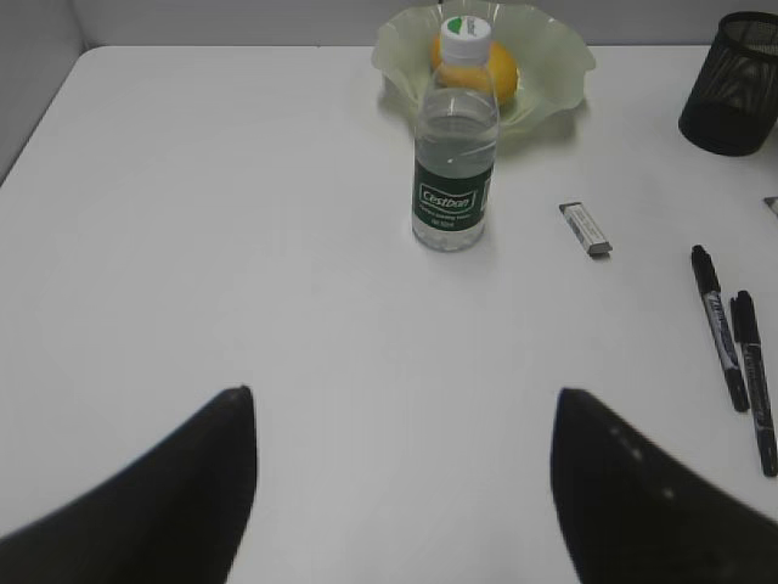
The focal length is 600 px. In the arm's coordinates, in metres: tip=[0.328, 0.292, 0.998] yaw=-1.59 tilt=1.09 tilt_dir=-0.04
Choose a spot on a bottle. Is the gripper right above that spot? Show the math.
Bottle: at (457, 124)
Going straight down, the gripper lands: below the image
Error right in the image ~ 0.046 m
Error up in the image ~ 0.283 m
Image right, in the arm's axes = (cos(yaw), sin(yaw)) = (cos(-1.59), sin(-1.59)) = (-0.019, -1.000)
Image up, in the arm's axes = (-sin(yaw), cos(yaw)) = (1.000, -0.019)
Move = error right * image right + error up * image up = 0.046 * (-0.019, -1.000) + 0.283 * (1.000, -0.019) = (0.282, -0.051) m
Target = tip + move = (0.328, 0.292) + (0.282, -0.051) = (0.610, 0.241) m
Length of the move = sqrt(0.282**2 + (-0.051)**2) = 0.287 m
Lined up (within 0.02 m)? 0.287 >= 0.02, so no
